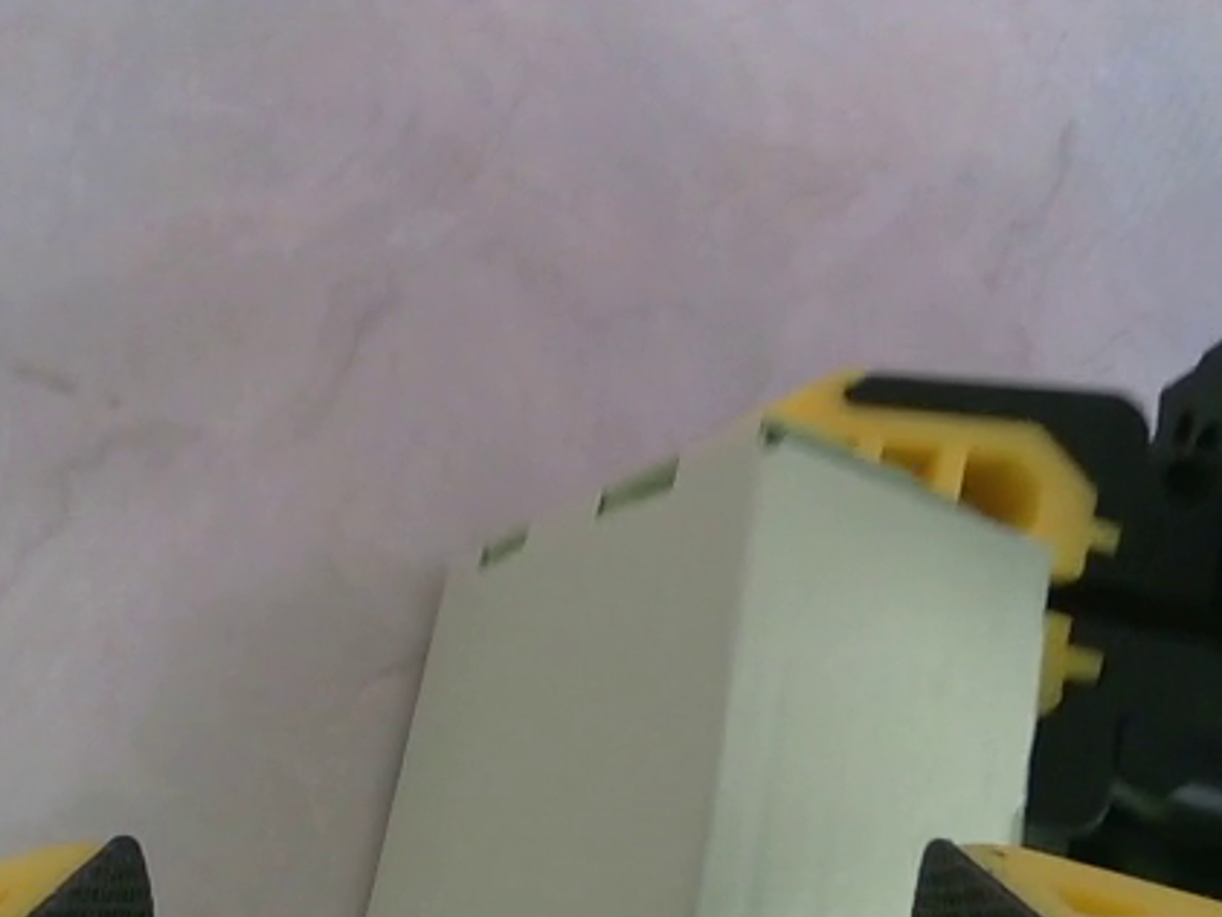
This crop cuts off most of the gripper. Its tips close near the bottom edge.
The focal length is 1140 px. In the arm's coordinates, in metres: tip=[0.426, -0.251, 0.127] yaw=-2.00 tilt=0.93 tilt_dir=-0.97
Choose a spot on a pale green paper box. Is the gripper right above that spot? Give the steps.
Pale green paper box: at (686, 851)
Spot straight below the gripper: (149, 870)
Offset right in the picture ≈ 0.025 m
Offset up in the picture ≈ 0.004 m
Picture right, in the arm's axes = (cos(yaw), sin(yaw)) = (cos(-2.00), sin(-2.00)) = (-0.416, -0.909)
Picture up, in the arm's axes = (-sin(yaw), cos(yaw)) = (0.909, -0.416)
Move = offset right × picture right + offset up × picture up = 0.025 × (-0.416, -0.909) + 0.004 × (0.909, -0.416) = (-0.007, -0.024) m
Goal = tip + move = (0.426, -0.251) + (-0.007, -0.024) = (0.419, -0.275) m
Distance to move = √((-0.007)² + (-0.024)²) = 0.025 m
Lined up (within 0.02 m)? 0.025 ≥ 0.02, so no
